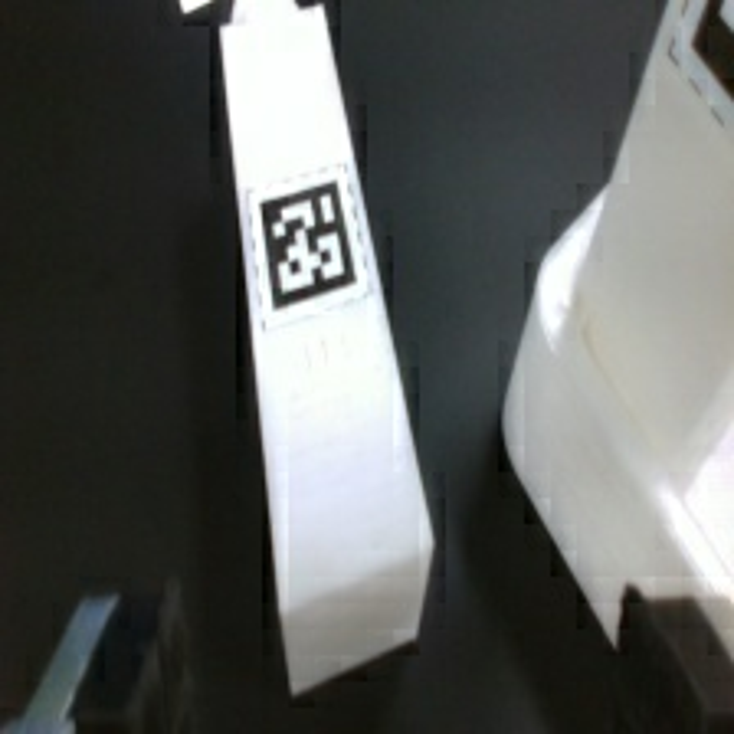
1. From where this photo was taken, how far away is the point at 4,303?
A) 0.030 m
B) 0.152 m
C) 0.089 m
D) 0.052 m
B) 0.152 m
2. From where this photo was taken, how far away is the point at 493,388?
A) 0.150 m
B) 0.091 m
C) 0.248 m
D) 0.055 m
A) 0.150 m
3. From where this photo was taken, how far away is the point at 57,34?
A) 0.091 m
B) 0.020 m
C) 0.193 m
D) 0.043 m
C) 0.193 m
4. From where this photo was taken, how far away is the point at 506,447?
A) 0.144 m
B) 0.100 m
A) 0.144 m
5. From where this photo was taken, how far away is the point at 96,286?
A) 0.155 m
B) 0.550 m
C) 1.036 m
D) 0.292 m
A) 0.155 m
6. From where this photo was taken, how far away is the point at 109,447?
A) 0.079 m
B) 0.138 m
B) 0.138 m
